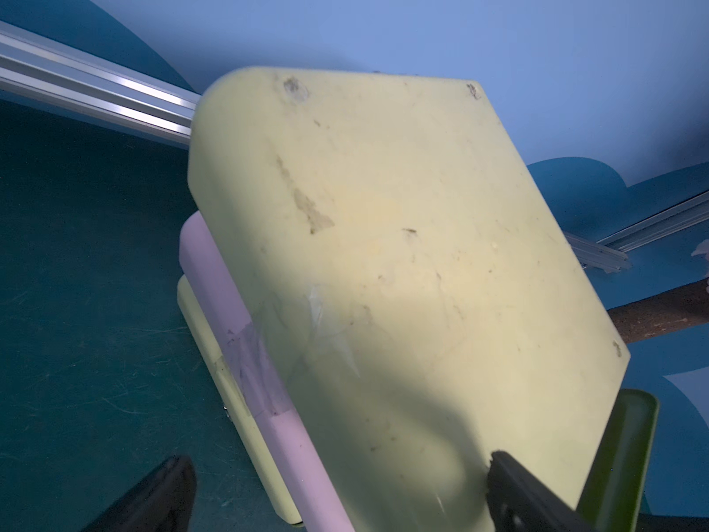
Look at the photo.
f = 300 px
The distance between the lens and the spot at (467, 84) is 7.8 in.
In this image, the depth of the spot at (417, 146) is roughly 5.7 in.
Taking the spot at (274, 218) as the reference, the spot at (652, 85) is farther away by 10.5 in.
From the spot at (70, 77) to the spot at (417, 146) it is 11.0 in.
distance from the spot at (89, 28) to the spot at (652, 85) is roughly 22.6 in
